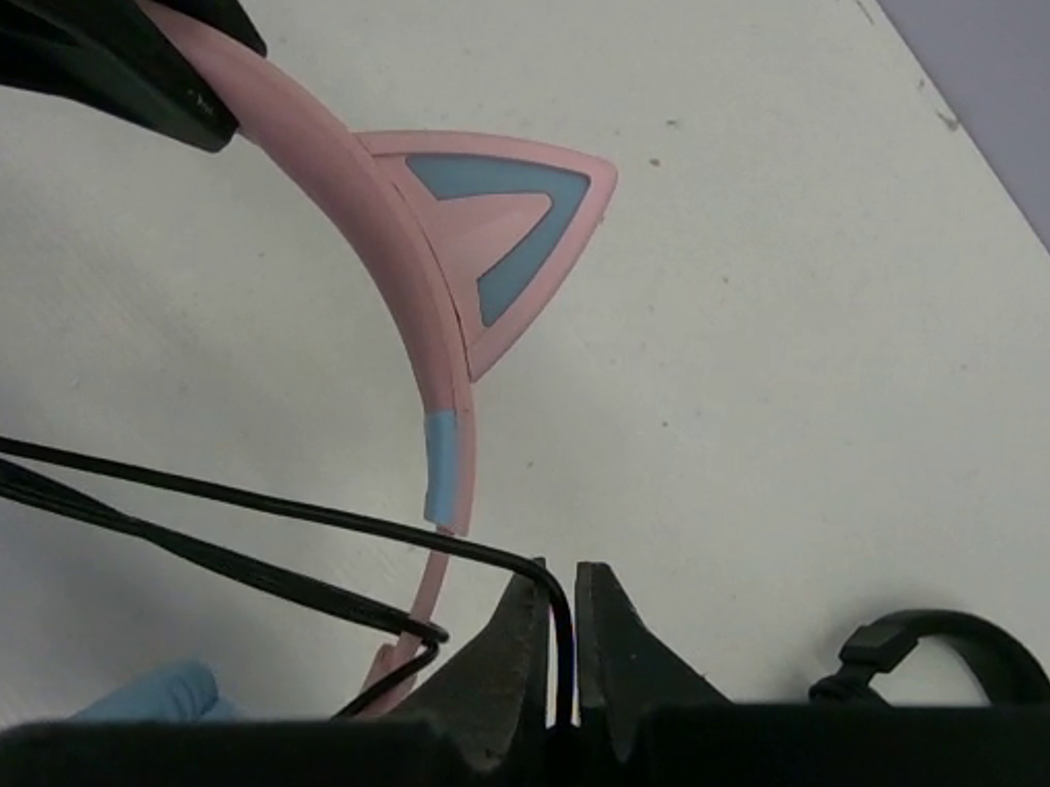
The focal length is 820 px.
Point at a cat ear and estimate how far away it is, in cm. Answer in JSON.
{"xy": [509, 209], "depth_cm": 16.0}
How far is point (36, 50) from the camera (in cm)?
14.5
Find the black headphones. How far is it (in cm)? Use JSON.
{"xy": [1009, 674], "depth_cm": 42.5}
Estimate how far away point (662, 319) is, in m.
0.41
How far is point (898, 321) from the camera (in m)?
0.46
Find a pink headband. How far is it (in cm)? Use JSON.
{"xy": [468, 226], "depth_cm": 15.9}
